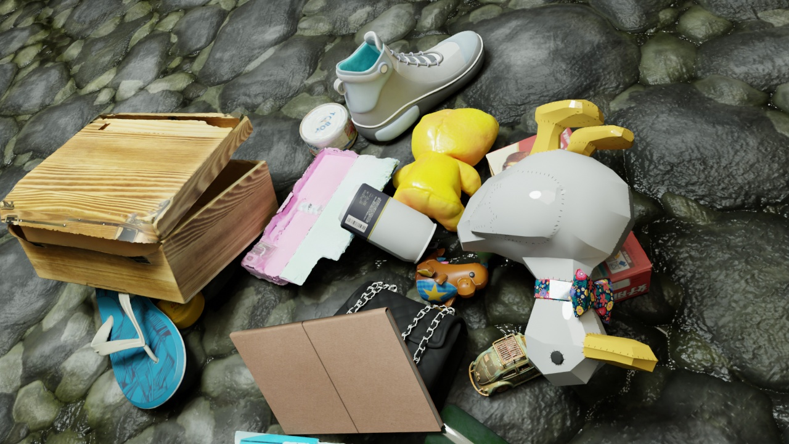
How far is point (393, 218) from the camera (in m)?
0.687
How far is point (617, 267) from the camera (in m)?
0.661
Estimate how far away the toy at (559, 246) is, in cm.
57.1
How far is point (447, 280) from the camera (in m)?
0.662
